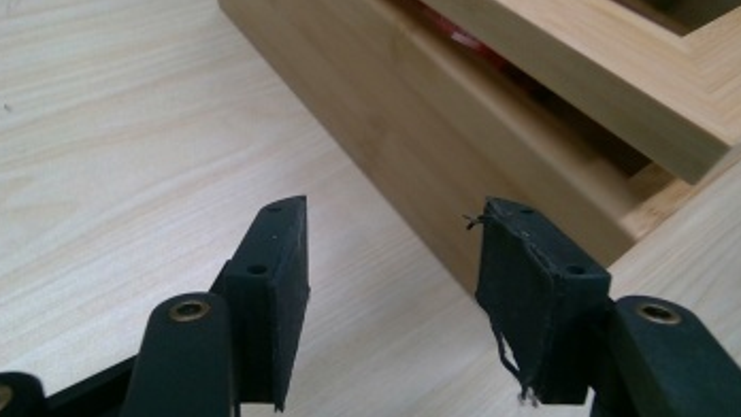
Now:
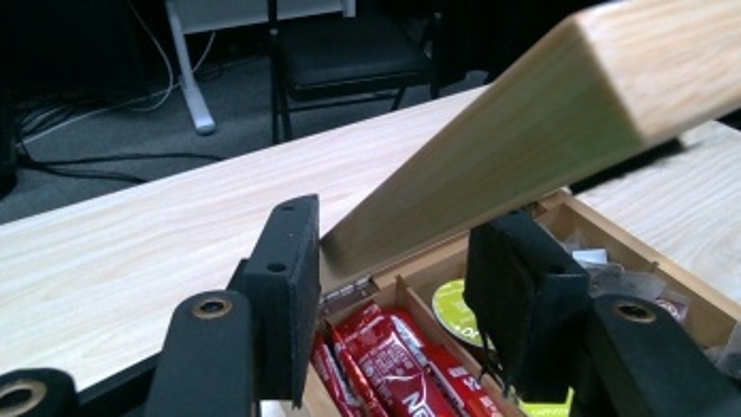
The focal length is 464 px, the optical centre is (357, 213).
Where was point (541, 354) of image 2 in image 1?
on the gripper
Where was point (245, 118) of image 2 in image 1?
out of view
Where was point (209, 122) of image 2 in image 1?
out of view
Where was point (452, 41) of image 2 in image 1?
out of view
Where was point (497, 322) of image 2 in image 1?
on the gripper
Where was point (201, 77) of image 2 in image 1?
out of view
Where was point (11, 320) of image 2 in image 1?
out of view
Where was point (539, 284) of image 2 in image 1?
on the gripper
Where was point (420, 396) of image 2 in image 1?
out of view
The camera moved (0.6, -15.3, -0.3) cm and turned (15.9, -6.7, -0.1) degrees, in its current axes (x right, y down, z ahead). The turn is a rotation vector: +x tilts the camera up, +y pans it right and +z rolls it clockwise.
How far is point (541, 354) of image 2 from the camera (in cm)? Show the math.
Same point in image 1: it moves with the camera, so can't triangulate
Depth ≈ 7.7 cm
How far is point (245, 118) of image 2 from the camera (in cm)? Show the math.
Same point in image 1: out of view, so can't triangulate
Depth ≈ 183.5 cm
